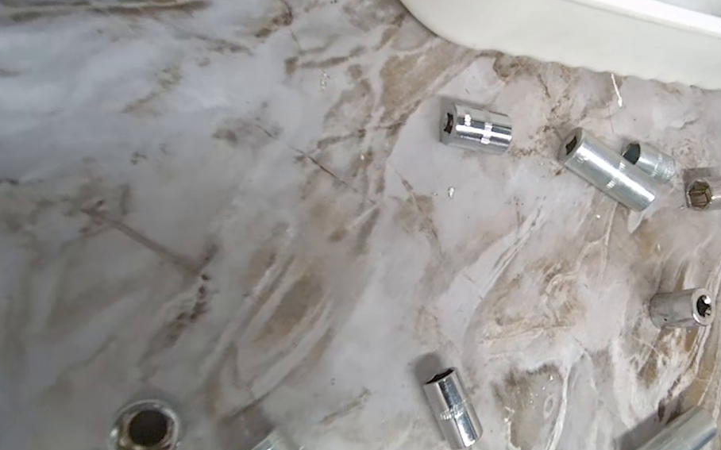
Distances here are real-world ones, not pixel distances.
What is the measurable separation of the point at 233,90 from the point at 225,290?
61 mm

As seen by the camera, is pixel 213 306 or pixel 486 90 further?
pixel 486 90

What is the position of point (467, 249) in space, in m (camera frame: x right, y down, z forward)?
(0.043, 0.009, 0.209)

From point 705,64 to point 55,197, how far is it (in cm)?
25.0

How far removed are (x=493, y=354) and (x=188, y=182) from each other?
11.9cm

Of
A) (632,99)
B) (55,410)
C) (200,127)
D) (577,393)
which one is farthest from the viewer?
(632,99)

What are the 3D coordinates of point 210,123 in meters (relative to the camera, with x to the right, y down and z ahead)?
(-0.044, -0.029, 0.192)

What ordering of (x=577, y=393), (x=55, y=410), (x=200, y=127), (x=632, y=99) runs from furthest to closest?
(x=632, y=99)
(x=577, y=393)
(x=200, y=127)
(x=55, y=410)

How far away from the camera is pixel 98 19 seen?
7.44 inches

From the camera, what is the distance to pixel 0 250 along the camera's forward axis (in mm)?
170

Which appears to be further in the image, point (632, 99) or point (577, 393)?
point (632, 99)

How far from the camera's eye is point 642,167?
9.14 inches

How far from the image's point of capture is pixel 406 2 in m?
0.21

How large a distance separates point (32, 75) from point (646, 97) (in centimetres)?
24.5

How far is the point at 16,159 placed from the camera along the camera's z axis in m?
0.18

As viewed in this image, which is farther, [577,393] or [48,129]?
[577,393]

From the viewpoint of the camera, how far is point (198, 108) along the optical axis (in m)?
0.19

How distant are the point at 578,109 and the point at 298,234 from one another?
141 millimetres

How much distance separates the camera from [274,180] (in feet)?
0.64

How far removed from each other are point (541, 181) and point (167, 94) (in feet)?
0.46

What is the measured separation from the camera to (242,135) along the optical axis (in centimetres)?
19.4

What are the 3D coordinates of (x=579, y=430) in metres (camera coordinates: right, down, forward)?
(0.092, 0.082, 0.207)

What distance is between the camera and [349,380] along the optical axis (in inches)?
7.35
